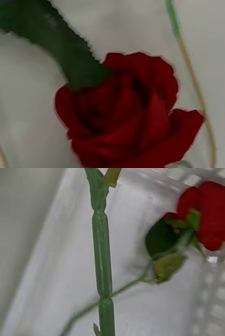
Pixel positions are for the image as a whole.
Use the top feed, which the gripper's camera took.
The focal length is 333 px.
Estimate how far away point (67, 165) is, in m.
0.257
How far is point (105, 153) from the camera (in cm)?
20.2
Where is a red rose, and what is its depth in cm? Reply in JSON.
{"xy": [129, 119], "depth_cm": 19.2}
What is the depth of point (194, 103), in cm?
28.1
